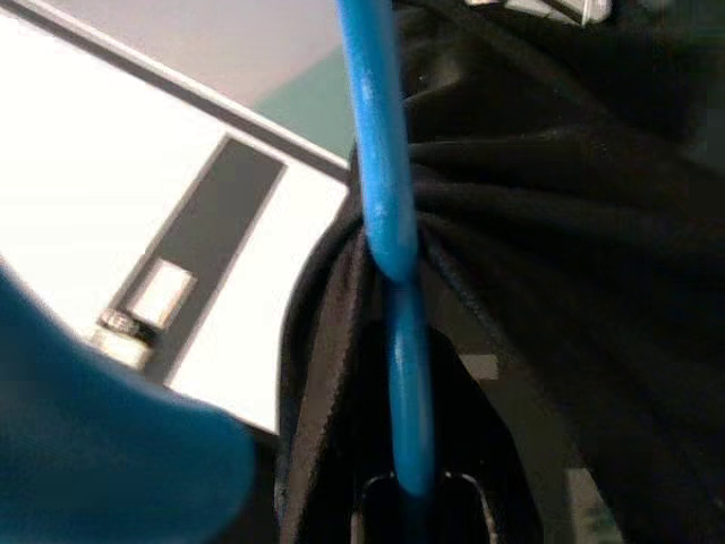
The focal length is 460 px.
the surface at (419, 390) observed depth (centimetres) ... 6
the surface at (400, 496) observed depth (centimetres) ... 6
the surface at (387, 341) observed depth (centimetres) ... 7
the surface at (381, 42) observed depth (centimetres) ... 6
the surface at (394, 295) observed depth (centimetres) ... 7
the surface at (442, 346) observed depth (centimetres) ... 8
